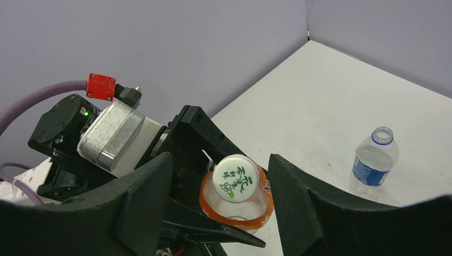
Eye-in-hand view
(1) How far should the end effector advance along its axis to be level with the blue label in metres?
Solution: 0.137 metres
(2) Could you work out how far sideways the hand has to go to line up with the white cap in metres?
Solution: 0.011 metres to the right
(3) How far does the hand have to reach forward to get level with the short bottle at (377, 150) in metres?
Solution: 0.141 metres
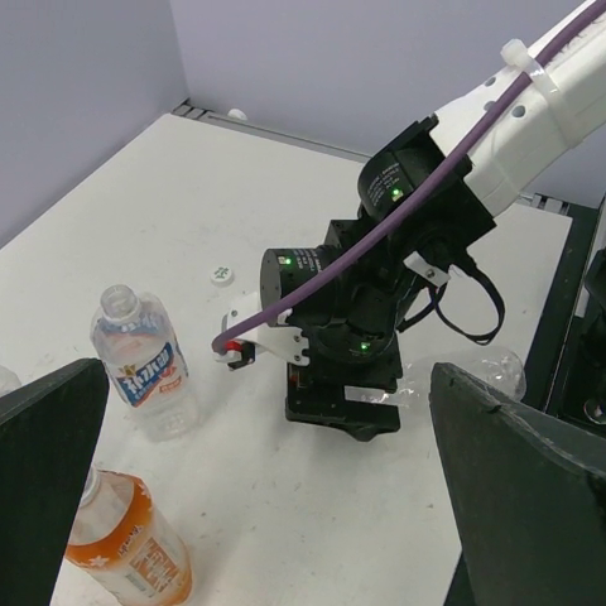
(4) How far should the end effector advance along its axis to be level with the short bottle at (133, 337) in metres?
Solution: 0.180 metres
(5) Could you work out how far sideways the hand has to go to line up with the short bottle at (133, 337) in metres?
Solution: 0.120 metres to the left
(6) How far does the hand have to reach forward to get level with the orange bottle at (125, 546) in metres?
Solution: 0.019 metres
